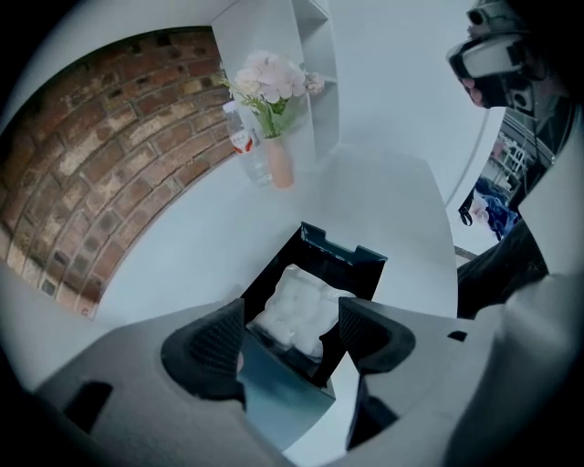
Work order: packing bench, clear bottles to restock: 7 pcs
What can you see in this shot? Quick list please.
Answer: Open box with white contents, flowers in a vase, clear bottle, brick-pattern wall, shelves, gripper jaws
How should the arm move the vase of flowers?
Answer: Grip the vase gently, keep it upright
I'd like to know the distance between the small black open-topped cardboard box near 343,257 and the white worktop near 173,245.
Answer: I'd say 15.3in.
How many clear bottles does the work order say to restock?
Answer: 7 pcs
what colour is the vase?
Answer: The vase is a peachy pink.
